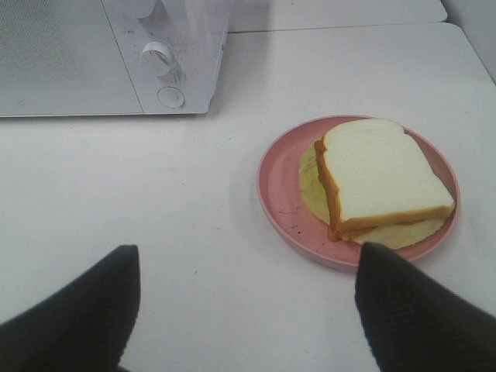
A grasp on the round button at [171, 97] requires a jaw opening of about 3.5 cm.
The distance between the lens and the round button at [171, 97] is 52.0 cm.
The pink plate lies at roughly 42.9 cm from the camera.
